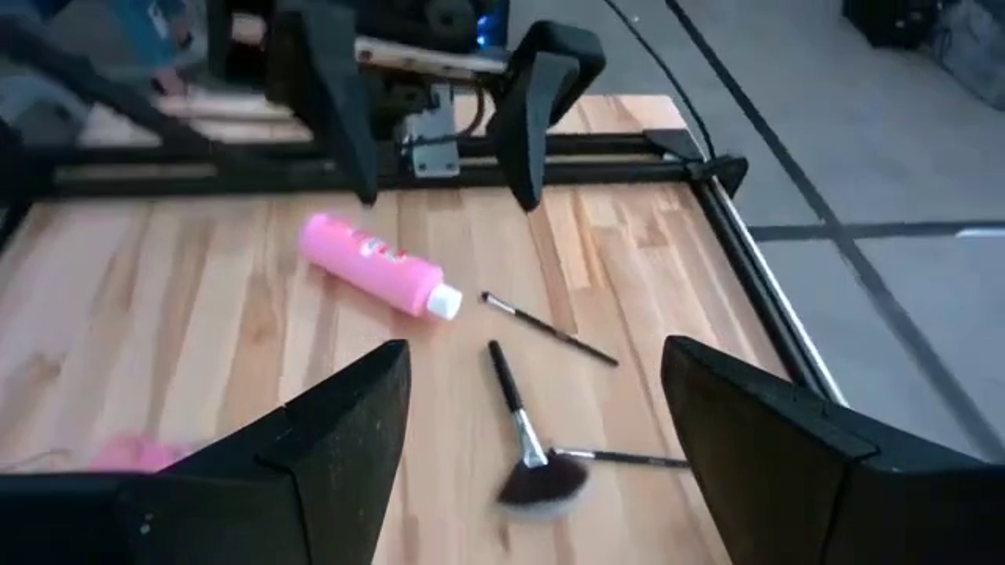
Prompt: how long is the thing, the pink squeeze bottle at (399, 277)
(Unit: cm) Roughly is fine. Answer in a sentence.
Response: A ruler laid along the pink squeeze bottle at (399, 277) would read about 16 centimeters.

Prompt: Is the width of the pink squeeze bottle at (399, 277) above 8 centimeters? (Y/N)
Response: N

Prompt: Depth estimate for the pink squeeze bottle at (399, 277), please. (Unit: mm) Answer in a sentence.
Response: The z-distance from the camera to the pink squeeze bottle at (399, 277) is 450 millimeters.

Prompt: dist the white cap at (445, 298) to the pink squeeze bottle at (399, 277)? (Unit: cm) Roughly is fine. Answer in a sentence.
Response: As the crow flies, the white cap at (445, 298) to the pink squeeze bottle at (399, 277) is 4 centimeters.

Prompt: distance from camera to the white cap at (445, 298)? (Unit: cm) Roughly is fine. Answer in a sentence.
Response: Seen from the camera, the white cap at (445, 298) lies at a depth of 45 centimeters.

